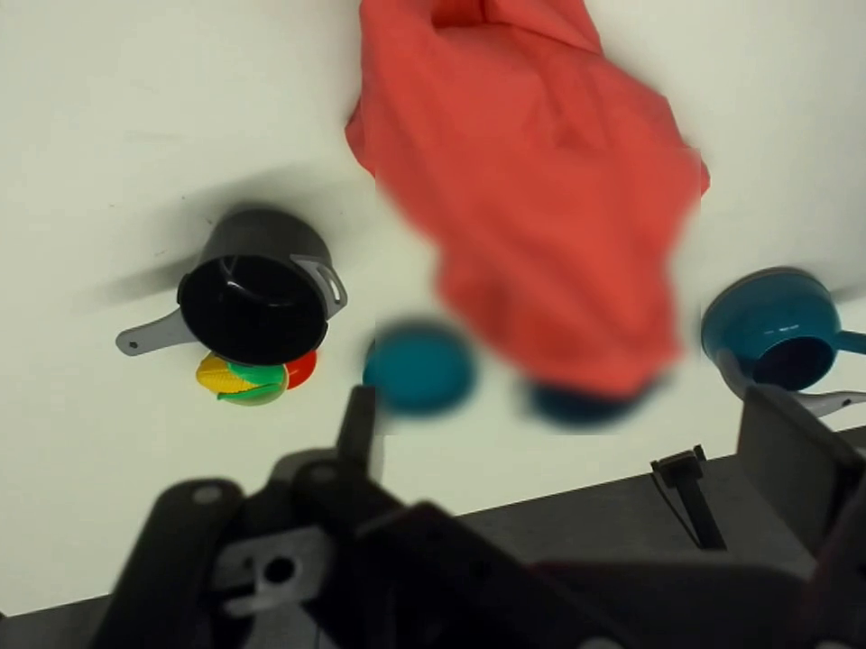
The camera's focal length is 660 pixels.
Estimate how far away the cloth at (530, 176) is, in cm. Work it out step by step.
Real size ≈ 20.3 cm
Endpoints: (431, 238), (662, 96)
Apparent size = √((662 - 431)² + (238 - 96)²) = 271 px
Depth = focal length · real size / apparent size = 660 · 20.3 / 271 = 49.4 cm
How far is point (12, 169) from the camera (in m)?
0.523
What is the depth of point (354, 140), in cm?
51.1
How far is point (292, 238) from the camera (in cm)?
52.5
